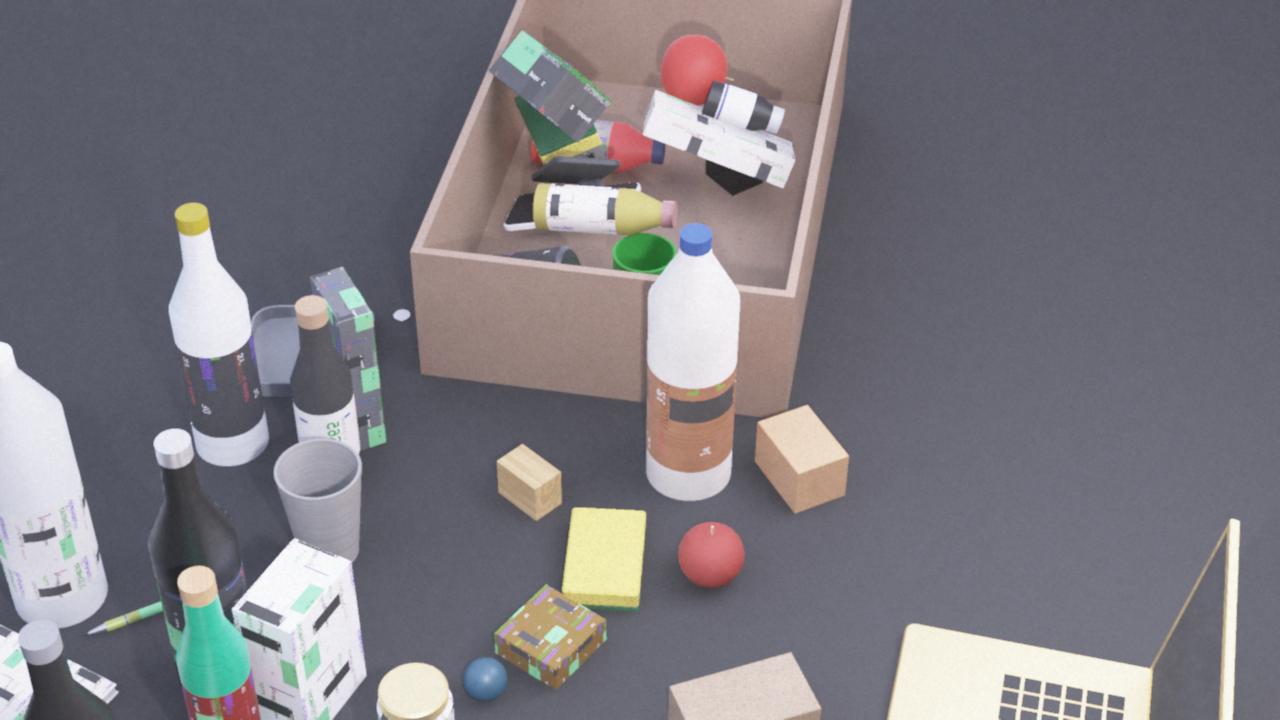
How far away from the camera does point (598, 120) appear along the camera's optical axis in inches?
95.64

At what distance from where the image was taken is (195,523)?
1696 millimetres

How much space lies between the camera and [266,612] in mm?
1706

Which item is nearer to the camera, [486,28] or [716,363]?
[716,363]

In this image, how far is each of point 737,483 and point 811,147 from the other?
0.599m

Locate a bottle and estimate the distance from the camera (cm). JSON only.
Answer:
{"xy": [215, 350], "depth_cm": 195.9}

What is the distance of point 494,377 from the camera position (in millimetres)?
2155

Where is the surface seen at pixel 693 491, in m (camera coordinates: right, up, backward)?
(0.054, -0.134, -2.021)

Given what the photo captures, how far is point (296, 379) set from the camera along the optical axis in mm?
1941

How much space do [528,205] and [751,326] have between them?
435 millimetres

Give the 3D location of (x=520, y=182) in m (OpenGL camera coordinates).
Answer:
(-0.146, 0.217, -2.428)

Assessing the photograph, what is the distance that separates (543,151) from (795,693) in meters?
0.792

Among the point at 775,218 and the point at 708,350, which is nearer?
the point at 708,350

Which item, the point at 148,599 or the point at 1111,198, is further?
the point at 1111,198

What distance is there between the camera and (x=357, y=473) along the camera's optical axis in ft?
6.216

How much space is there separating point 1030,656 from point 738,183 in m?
0.770

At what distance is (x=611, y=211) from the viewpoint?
2.174m

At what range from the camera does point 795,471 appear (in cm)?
198.3
